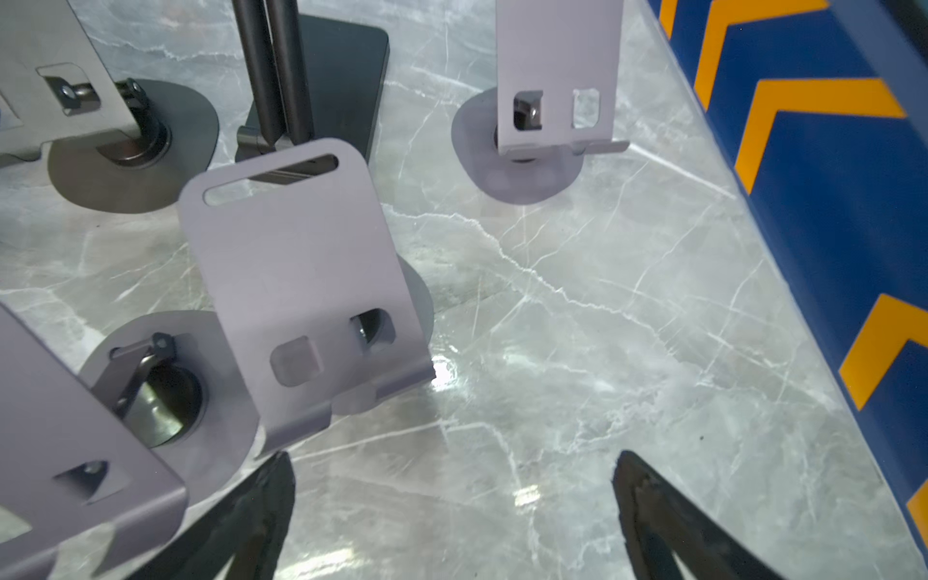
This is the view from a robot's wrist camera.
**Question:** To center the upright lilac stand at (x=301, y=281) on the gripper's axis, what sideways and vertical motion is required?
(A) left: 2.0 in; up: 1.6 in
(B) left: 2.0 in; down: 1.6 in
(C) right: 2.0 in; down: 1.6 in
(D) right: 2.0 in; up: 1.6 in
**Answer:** (A)

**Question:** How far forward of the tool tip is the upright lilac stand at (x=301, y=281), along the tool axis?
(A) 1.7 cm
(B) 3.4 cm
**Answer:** (B)

